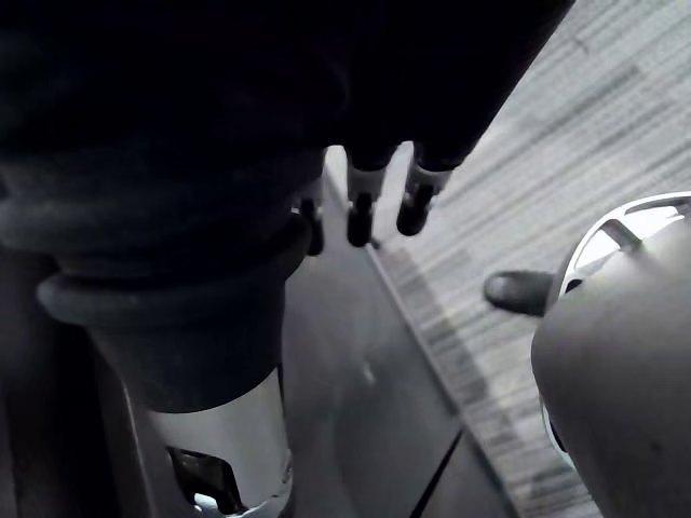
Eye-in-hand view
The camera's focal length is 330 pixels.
The distance from the point at (110, 375) to the floor at (606, 128) is 655 millimeters.
From the point at (164, 460) to the point at (215, 418) it is 53 millimeters.
The photo places the floor at (606, 128) at a depth of 489 millimeters.
The estimated depth of the point at (448, 162) from the camera is 124 millimeters.
Of the point at (164, 460) and the point at (354, 194), nearest the camera position is the point at (164, 460).
Ranking the point at (416, 204) and the point at (110, 375) by depth, the farther comes out as the point at (416, 204).
Straight-line distance, the point at (167, 500) to the point at (416, 204): 148 millimeters.
Of the point at (215, 418) and the point at (167, 500), the camera is closer to the point at (215, 418).
